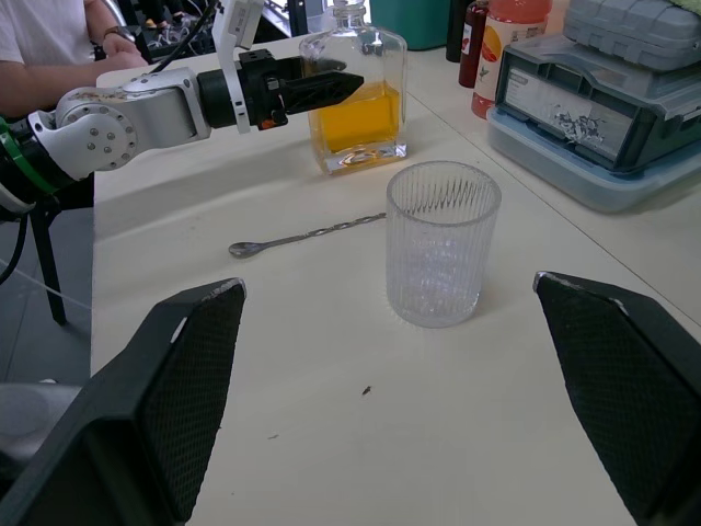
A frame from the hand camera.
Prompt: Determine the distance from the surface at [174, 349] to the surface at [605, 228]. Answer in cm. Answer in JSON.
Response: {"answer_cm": 38.8}

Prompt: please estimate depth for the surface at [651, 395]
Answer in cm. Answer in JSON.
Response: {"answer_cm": 6.6}

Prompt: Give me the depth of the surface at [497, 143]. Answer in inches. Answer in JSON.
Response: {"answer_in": 17.5}

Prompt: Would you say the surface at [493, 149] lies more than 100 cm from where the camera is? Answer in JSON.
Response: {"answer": false}

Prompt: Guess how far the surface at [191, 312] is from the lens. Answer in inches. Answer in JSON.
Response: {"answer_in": 2.9}

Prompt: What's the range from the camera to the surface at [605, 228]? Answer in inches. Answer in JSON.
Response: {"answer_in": 14.3}

